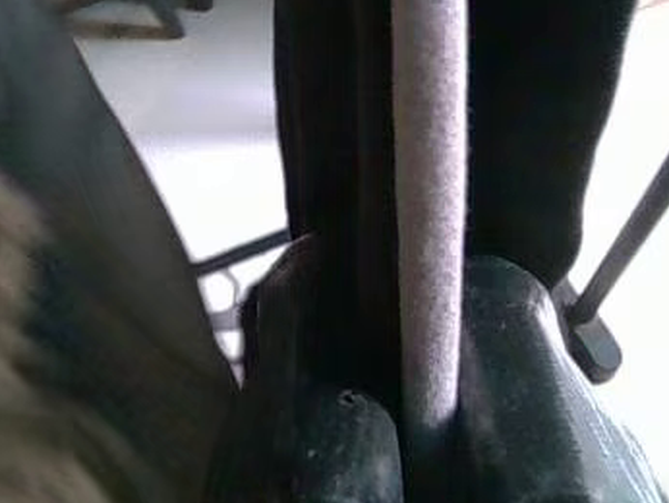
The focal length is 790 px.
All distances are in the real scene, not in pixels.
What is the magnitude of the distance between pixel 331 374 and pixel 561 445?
0.75 inches

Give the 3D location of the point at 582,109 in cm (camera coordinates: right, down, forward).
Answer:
(2.9, -1.7, 9.1)

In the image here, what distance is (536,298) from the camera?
2.95 inches

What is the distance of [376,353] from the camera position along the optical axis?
68 millimetres

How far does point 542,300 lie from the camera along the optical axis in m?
0.075

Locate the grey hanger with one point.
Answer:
(428,78)

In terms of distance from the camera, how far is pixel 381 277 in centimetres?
6.7

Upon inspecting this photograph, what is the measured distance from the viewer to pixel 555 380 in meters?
0.065

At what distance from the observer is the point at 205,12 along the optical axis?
38.52 inches

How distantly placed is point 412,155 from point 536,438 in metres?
0.023

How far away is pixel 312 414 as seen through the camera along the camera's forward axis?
0.205 feet

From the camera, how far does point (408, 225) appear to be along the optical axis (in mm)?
61

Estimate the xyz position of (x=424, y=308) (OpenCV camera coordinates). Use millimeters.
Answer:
(7, 5, 62)

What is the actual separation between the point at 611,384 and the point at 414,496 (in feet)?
2.569
